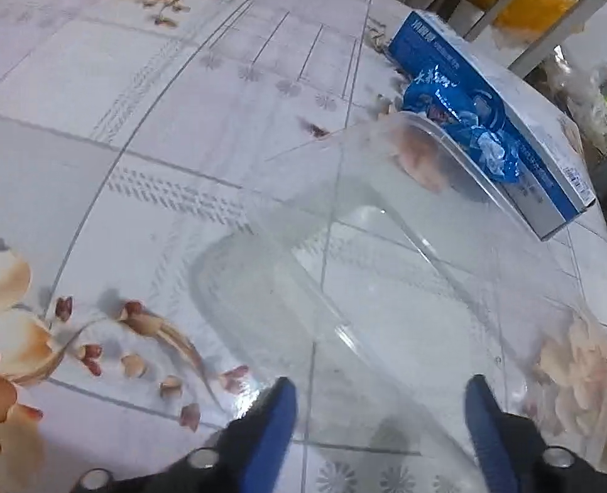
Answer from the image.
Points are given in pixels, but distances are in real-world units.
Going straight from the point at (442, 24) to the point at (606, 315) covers 26.7 centimeters.
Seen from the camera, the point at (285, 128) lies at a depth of 19.5 centimeters.
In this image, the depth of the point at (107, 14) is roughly 20.0 centimeters.
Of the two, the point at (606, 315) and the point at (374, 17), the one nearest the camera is the point at (606, 315).
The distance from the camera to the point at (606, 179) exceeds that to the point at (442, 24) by 107.0 centimeters.
